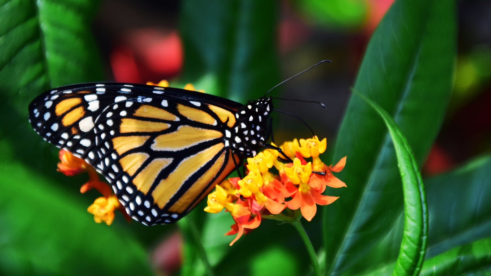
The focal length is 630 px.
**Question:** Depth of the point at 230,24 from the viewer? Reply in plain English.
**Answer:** Roughly 0.194 metres from the viewpoint.

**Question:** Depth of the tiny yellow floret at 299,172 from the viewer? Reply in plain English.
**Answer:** That's 0.142 metres.

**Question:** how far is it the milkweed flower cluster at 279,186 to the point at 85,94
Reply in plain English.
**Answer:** About 0.054 metres.

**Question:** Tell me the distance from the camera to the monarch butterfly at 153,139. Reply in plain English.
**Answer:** Maybe 0.173 metres.

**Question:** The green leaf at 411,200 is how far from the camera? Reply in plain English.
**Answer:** The camera is 0.121 metres from the green leaf at 411,200.

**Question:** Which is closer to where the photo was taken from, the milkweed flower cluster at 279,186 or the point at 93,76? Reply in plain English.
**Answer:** Going with the milkweed flower cluster at 279,186.

